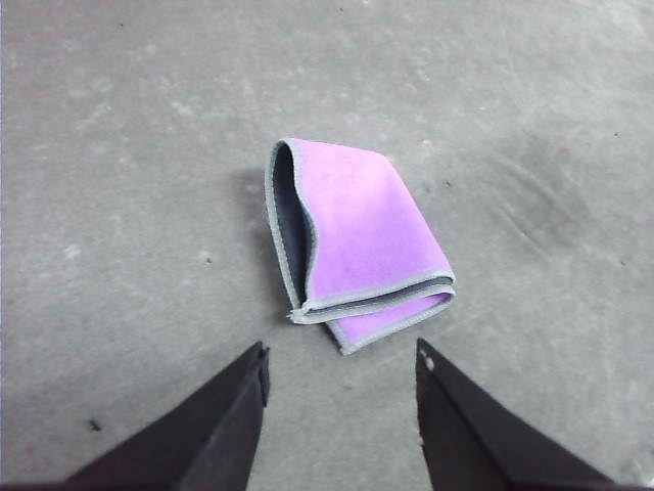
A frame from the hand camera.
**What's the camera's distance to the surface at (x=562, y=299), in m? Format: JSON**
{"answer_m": 0.374}

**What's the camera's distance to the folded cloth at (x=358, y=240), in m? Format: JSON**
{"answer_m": 0.319}

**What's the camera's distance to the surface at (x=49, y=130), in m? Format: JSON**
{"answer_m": 0.332}

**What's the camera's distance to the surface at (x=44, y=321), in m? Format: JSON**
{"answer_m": 0.264}

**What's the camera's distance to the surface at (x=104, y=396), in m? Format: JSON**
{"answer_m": 0.252}

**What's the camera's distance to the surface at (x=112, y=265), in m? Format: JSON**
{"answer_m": 0.293}

